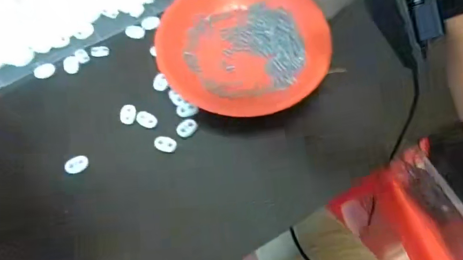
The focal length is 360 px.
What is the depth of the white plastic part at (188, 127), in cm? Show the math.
Endpoints: (178, 136), (194, 120)
Actual size ≈ 2.4 cm
Apparent size = √((194 - 178)² + (136 - 120)²) = 23 px
Distance from the camera = focal length · actual size / apparent size = 360 · 2.4 / 23 = 37.6 cm
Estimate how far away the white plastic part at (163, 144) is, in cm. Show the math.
Endpoints: (153, 144), (177, 144)
Actual size ≈ 2.5 cm
Apparent size = 177 - 153 = 24 px
Distance from the camera = focal length · actual size / apparent size = 360 · 2.5 / 24 = 37.5 cm
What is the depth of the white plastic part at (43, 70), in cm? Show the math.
Endpoints: (33, 73), (56, 68)
Actual size ≈ 2.7 cm
Apparent size = √((56 - 33)² + (73 - 68)²) = 24 px
Distance from the camera = focal length · actual size / apparent size = 360 · 2.7 / 24 = 40.5 cm
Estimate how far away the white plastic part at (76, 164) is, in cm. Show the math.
Endpoints: (64, 170), (88, 159)
Actual size ≈ 2.8 cm
Apparent size = √((88 - 64)² + (170 - 159)²) = 26 px
Distance from the camera = focal length · actual size / apparent size = 360 · 2.8 / 26 = 38.8 cm
